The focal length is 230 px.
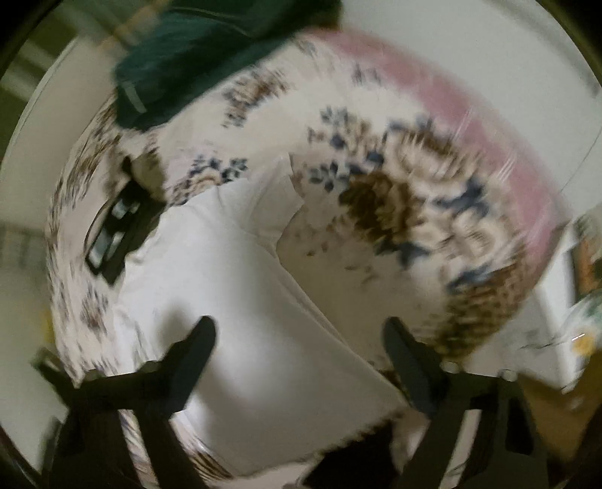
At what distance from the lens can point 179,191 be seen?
0.284 metres

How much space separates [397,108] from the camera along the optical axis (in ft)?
0.801

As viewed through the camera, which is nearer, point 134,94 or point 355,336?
point 355,336

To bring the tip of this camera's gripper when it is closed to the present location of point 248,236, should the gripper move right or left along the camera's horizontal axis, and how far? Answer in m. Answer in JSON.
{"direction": "left", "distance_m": 0.054}

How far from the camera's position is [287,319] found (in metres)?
0.218

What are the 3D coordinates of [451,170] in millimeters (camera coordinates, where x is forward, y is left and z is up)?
(218, -182, 96)

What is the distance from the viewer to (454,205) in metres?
0.212

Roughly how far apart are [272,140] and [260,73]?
16.0 centimetres

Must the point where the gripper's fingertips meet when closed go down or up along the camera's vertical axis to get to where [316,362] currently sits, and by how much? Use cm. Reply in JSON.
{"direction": "down", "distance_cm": 7.0}

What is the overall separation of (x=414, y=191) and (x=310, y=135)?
0.456 ft

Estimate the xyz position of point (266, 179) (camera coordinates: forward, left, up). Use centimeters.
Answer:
(25.2, 3.6, 8.1)

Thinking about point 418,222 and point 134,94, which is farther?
point 134,94

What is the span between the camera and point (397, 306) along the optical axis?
206mm

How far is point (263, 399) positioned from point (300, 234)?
7.04 inches

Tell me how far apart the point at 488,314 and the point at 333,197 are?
218 millimetres

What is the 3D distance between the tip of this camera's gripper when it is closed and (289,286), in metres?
0.097

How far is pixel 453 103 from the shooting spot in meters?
0.232

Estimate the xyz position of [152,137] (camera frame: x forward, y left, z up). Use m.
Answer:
(0.317, 0.260, 0.205)

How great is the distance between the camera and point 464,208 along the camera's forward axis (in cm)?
20.8

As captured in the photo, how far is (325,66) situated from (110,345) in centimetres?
57.4

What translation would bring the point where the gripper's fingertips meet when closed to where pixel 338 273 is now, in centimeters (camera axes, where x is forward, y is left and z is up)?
(9.5, -3.9, 1.5)

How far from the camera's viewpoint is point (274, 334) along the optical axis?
0.710 ft

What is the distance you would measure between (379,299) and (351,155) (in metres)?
0.158

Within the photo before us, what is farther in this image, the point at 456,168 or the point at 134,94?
the point at 134,94

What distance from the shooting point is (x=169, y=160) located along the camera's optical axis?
294 millimetres
